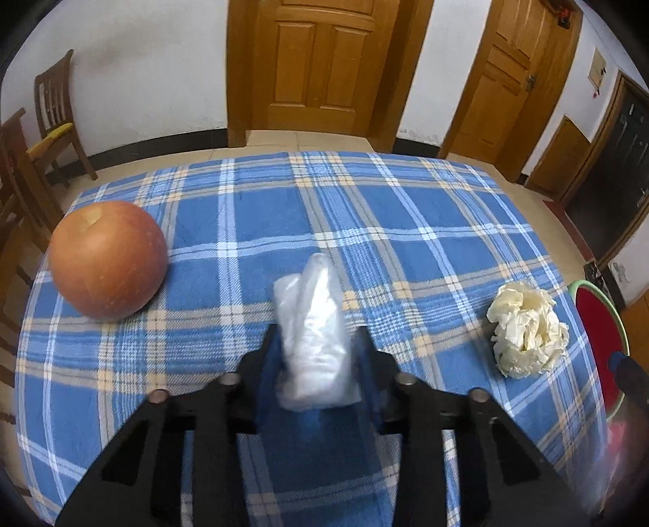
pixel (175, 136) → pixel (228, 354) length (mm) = 1496
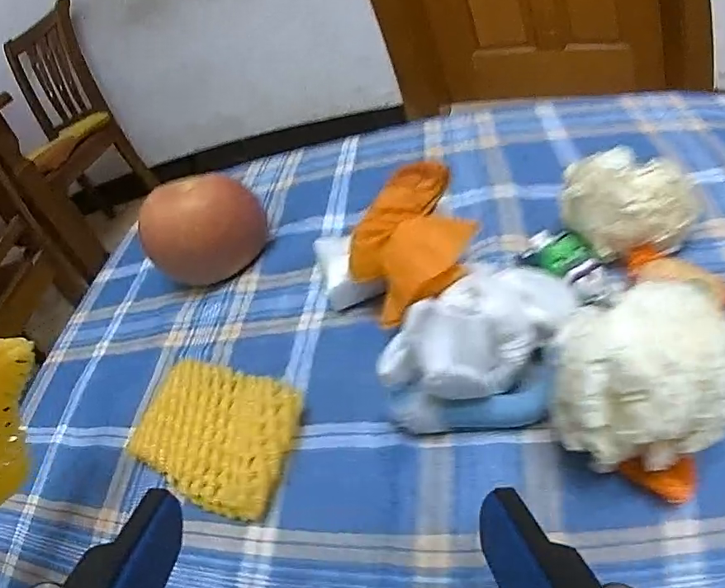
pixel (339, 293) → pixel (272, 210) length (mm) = 135
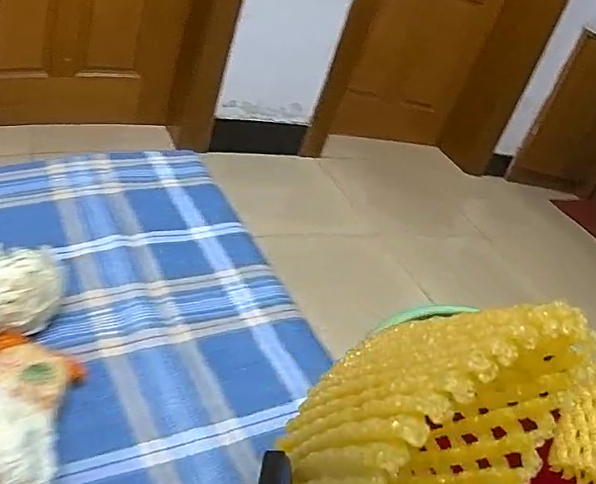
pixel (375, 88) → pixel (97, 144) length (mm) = 1142
